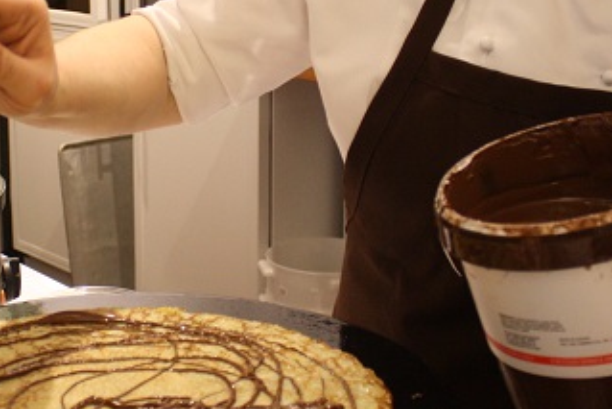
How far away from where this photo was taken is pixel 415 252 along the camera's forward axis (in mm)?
1542

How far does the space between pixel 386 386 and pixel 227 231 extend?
3.63 metres

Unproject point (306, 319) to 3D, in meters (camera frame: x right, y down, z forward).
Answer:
(0.00, 0.13, 1.35)

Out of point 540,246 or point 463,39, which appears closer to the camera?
point 540,246

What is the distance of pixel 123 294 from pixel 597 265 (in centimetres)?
65

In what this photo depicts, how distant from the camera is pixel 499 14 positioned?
1.54m

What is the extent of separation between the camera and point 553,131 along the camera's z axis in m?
1.21

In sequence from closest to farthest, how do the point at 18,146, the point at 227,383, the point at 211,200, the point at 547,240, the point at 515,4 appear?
the point at 547,240
the point at 227,383
the point at 515,4
the point at 211,200
the point at 18,146

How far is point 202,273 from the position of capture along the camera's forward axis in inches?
192

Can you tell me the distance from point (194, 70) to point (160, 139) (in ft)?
10.8

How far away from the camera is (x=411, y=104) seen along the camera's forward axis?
5.09 feet

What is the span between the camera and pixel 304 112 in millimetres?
4596

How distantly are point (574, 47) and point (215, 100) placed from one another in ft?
1.64

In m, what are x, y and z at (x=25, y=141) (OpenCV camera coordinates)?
(-1.37, -0.31, 5.84)

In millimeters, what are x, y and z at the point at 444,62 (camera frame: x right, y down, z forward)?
(172, -178, 1536)

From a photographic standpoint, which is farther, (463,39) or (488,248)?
(463,39)

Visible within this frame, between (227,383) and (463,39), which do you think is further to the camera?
(463,39)

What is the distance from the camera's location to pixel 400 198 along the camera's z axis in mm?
1557

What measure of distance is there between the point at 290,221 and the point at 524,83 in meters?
3.22

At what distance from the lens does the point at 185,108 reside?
1686 mm

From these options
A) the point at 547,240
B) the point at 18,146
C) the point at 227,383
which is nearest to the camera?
the point at 547,240

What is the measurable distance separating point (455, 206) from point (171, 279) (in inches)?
156

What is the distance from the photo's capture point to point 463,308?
4.93 ft
